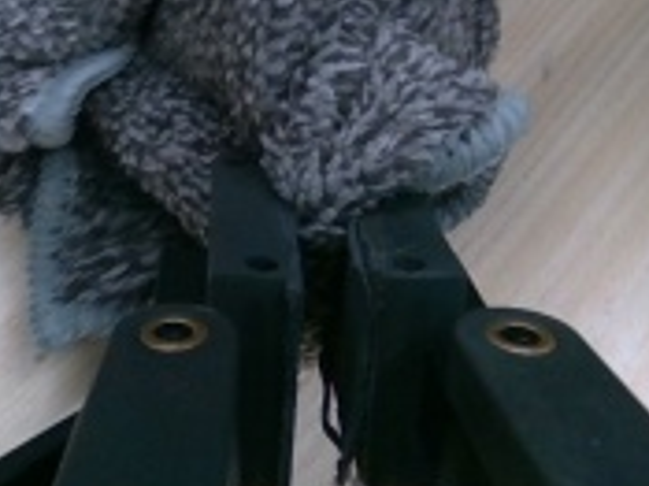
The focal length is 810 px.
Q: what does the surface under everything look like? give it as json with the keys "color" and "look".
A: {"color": "light beige", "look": "wood grain"}
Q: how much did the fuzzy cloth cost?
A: can't tell from the photo
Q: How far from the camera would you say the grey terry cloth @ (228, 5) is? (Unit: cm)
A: 8.8
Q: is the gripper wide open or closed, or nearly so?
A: nearly closed
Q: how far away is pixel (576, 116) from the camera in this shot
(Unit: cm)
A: 17.0
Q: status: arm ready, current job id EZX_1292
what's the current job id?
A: the current job id is EZX_1292.
